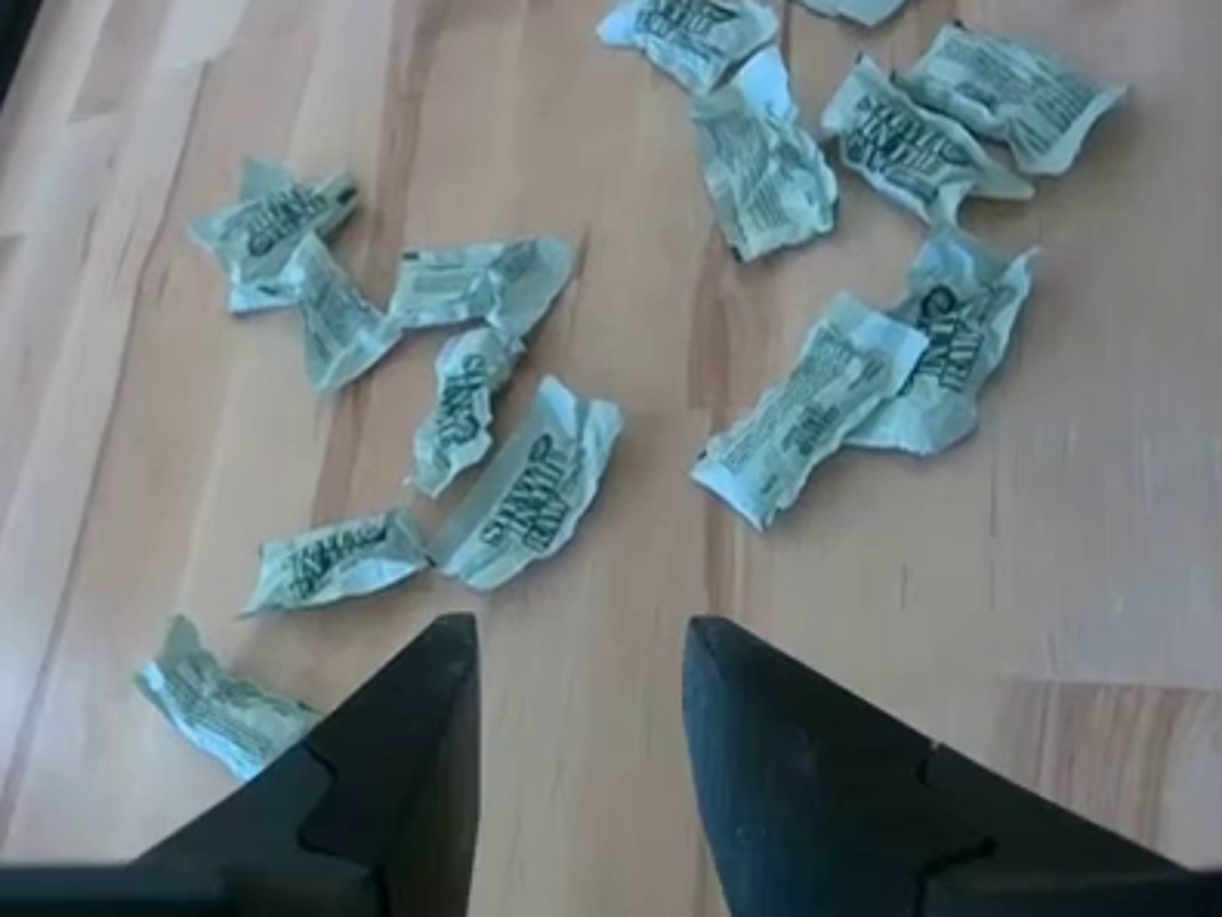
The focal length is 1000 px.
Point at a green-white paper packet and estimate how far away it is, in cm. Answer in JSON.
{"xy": [859, 353], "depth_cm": 22.6}
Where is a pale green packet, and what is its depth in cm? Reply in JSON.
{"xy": [967, 291], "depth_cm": 22.4}
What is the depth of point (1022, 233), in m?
0.230
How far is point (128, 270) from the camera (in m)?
0.371
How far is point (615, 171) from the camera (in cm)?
28.9
